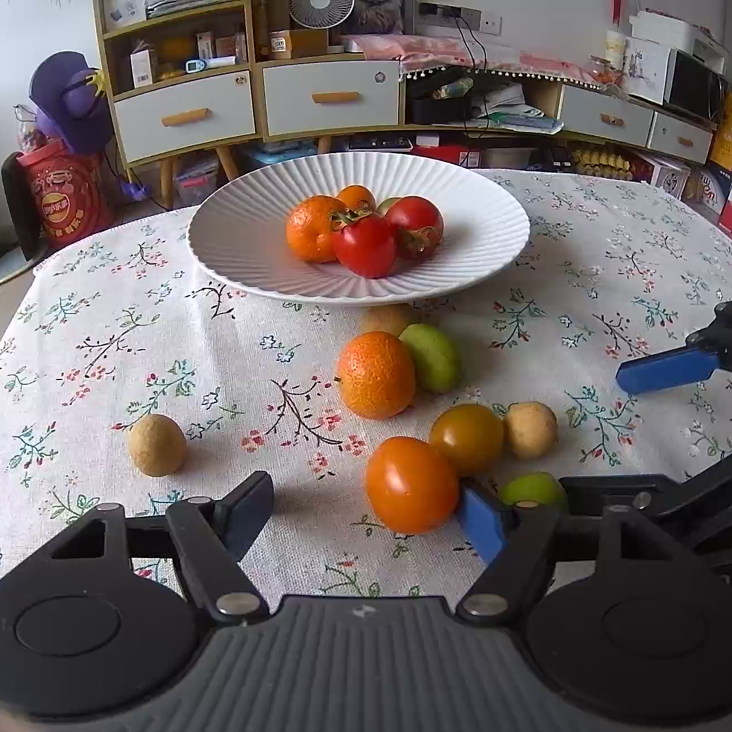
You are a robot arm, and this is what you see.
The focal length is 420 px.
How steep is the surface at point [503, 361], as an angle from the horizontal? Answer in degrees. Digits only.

0

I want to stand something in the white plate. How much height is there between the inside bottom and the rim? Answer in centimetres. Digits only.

3.3

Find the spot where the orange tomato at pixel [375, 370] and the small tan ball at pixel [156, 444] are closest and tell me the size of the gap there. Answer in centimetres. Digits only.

6.8

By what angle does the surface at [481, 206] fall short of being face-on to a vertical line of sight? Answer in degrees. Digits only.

29

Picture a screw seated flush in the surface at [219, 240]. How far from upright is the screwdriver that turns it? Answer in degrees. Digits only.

30

